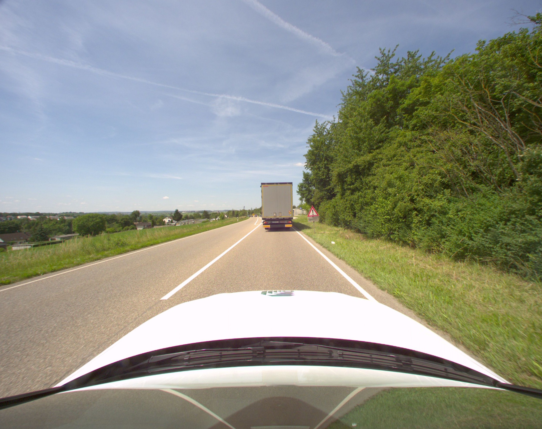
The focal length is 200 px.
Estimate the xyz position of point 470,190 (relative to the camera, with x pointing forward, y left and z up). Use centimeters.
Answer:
(644, -621, 70)

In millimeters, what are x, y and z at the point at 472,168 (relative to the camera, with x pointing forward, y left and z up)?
(6721, -6548, 1473)

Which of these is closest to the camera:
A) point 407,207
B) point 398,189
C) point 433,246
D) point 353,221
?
point 433,246

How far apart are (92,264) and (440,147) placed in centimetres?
1262

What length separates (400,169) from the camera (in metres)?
9.73

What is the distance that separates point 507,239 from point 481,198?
156 centimetres

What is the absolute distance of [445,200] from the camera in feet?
21.3

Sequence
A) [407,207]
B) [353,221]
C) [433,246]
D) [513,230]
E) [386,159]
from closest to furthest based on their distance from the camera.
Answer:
[513,230]
[433,246]
[407,207]
[386,159]
[353,221]

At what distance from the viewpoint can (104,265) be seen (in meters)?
7.02

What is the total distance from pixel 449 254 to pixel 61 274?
11305 millimetres

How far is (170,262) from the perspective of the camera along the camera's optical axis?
688 centimetres

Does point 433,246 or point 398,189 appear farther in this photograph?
point 398,189

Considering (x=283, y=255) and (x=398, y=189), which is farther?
(x=398, y=189)

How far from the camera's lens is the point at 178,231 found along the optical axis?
19600 mm

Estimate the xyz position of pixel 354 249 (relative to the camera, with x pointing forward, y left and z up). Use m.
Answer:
(7.62, -3.00, -1.35)

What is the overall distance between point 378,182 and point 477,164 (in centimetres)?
433

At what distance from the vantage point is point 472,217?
5.39 metres

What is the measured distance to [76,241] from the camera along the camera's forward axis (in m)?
9.75

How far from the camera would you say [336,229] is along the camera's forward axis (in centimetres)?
1536

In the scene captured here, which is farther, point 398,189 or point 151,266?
point 398,189

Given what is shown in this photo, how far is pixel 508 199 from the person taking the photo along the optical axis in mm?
4657

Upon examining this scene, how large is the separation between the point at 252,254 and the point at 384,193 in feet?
20.7

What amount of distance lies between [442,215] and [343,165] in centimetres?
922
